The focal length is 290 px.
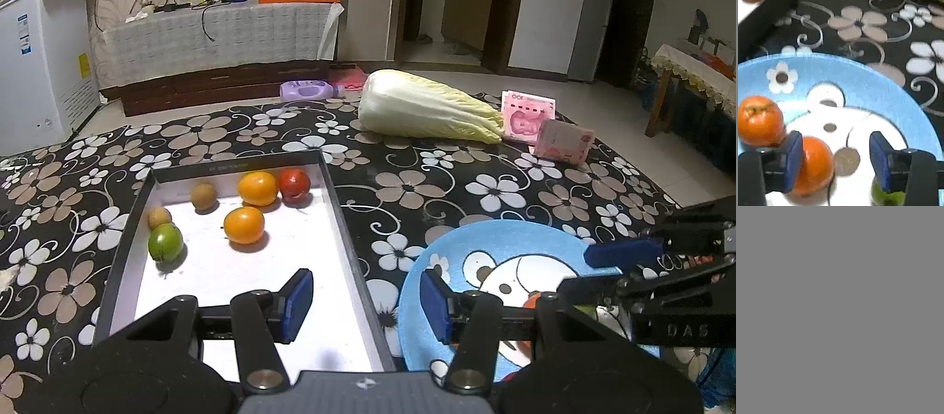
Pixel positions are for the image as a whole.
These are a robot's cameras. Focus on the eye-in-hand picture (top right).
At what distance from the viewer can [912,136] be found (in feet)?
0.71

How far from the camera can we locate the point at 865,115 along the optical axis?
9.59 inches

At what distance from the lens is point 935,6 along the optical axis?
1.230 ft

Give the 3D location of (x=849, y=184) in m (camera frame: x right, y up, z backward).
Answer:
(0.006, -0.060, -0.211)

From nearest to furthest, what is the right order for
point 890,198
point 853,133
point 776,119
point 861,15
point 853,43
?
point 890,198 → point 776,119 → point 853,133 → point 853,43 → point 861,15

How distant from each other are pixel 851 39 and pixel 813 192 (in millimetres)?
183

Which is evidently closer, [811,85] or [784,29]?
[811,85]

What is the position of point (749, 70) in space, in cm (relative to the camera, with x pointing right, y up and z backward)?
(-7.9, 2.7, -24.4)

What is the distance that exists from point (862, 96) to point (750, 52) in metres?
0.14

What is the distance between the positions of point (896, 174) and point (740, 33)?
227 millimetres

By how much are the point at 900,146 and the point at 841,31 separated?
166mm

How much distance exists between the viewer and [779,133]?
0.21 metres

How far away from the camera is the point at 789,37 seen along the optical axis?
1.056 ft

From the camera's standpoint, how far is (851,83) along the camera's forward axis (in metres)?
0.25

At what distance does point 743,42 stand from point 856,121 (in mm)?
140

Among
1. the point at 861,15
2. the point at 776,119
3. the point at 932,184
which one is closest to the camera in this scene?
the point at 932,184

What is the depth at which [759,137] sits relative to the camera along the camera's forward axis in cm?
20.6

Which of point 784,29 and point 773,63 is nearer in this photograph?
point 773,63

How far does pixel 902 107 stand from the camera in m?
0.23

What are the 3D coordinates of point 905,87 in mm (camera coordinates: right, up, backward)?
(63, 15, -281)

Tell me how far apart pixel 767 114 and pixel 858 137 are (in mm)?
75

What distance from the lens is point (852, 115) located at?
9.69 inches
